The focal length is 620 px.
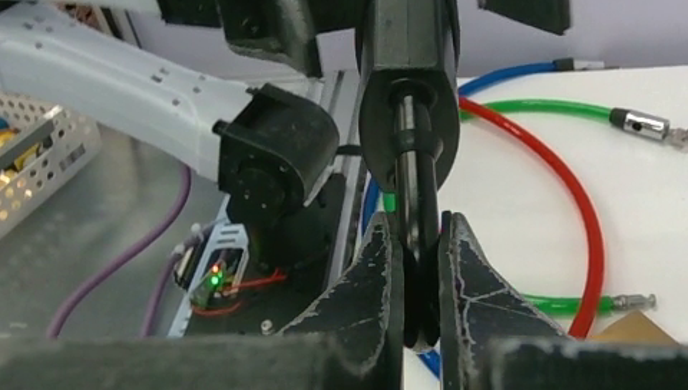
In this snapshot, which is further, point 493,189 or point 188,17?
point 493,189

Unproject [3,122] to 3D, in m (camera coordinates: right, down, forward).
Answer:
(-0.381, -0.084, 0.756)

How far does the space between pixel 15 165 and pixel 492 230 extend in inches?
17.44

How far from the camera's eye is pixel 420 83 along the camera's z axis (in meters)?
0.14

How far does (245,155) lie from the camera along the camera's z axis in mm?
439

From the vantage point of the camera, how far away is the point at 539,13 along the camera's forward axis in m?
0.20

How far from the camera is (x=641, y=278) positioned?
18.21 inches

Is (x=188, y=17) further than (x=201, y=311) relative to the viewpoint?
No

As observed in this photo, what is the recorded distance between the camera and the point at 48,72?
1.547 ft

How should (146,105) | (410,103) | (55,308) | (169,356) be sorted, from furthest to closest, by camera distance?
(55,308) > (146,105) > (410,103) > (169,356)

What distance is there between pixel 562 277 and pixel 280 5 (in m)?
0.37

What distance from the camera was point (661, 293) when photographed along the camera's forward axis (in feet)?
1.47

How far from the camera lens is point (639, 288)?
0.46m

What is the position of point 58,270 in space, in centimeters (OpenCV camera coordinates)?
(-24.6, 6.4, 58.6)

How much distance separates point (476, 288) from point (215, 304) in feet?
1.45

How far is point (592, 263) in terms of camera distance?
461 millimetres

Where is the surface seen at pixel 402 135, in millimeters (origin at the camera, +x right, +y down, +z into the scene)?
(13, -13, 136)

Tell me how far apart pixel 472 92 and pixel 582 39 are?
0.16 m

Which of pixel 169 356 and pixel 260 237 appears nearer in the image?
pixel 169 356

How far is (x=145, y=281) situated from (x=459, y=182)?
11.40 inches

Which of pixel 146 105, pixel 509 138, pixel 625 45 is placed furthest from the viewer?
pixel 625 45

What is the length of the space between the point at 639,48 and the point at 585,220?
32.6 centimetres

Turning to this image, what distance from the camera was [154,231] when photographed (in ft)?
1.94
